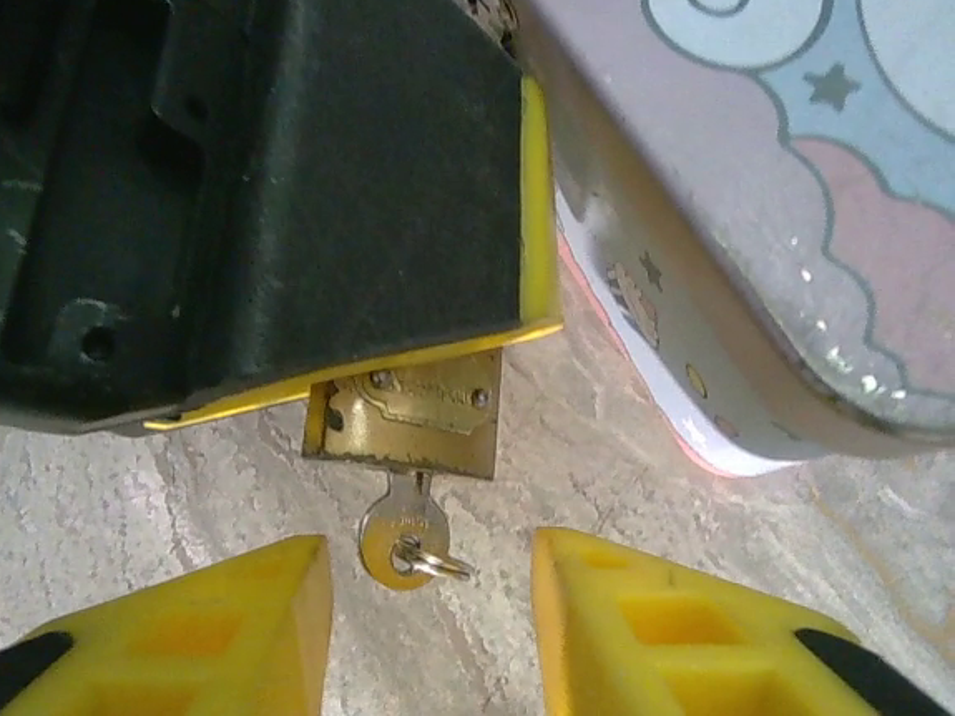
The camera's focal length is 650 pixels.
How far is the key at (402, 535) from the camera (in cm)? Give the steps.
Physical span ≈ 1.2 cm
Edge pixels: (361, 554), (446, 517)
Span in pixels = √((446 − 361)² + (554 − 517)²) = 93 px
Depth = focal length × physical span / span in pixels = 650 × 1.2 / 93 = 8.4 cm
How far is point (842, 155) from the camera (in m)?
0.06
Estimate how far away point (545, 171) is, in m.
0.09
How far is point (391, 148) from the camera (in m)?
0.07
